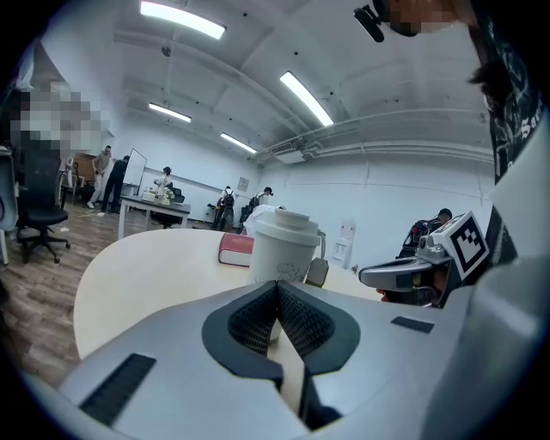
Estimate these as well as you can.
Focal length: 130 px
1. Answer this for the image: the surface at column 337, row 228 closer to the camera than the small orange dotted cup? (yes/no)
I don't see the small orange dotted cup anywhere in the frame.
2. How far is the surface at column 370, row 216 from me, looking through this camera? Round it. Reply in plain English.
In this image, the depth of the surface at column 370, row 216 is roughly 2.4 m.
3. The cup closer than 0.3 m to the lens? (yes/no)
Yes
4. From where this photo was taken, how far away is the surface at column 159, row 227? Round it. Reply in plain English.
The estimated depth of the surface at column 159, row 227 from the camera is 2.2 m.
